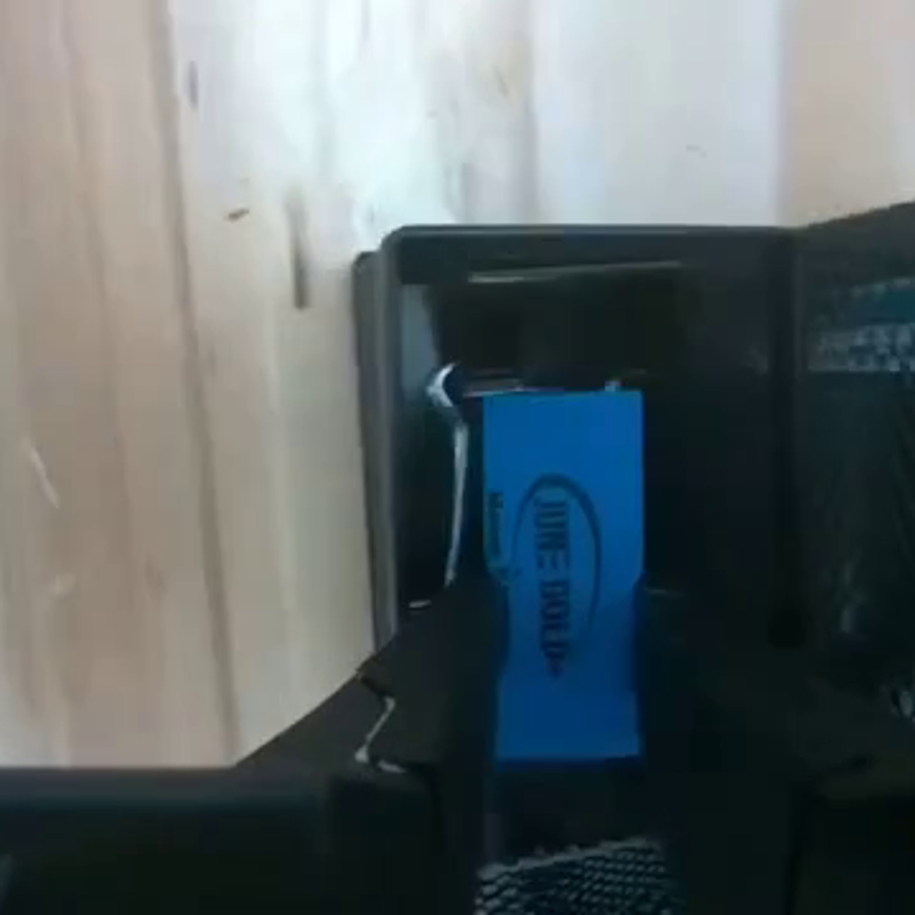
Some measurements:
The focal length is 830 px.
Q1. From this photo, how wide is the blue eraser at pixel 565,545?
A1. 1.9 cm

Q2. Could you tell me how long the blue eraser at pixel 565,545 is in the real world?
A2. 4.6 cm

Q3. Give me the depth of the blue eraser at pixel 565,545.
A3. 10.3 cm

